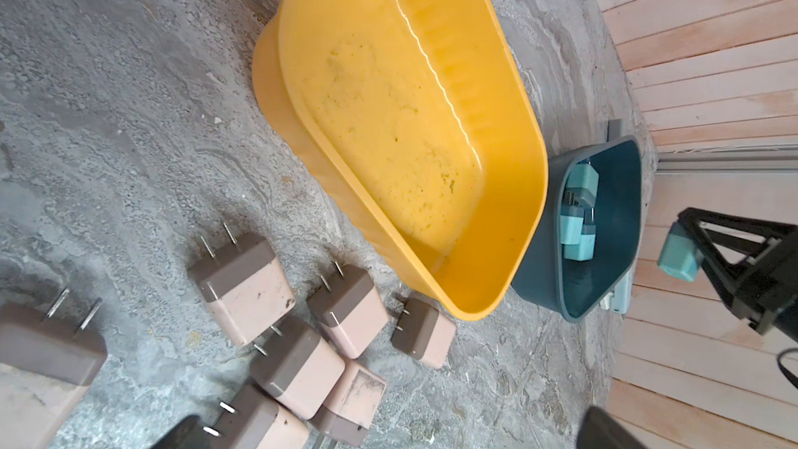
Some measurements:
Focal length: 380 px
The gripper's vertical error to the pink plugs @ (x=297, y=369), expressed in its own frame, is 3.5 inches down.
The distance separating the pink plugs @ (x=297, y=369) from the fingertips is 5.6 inches.
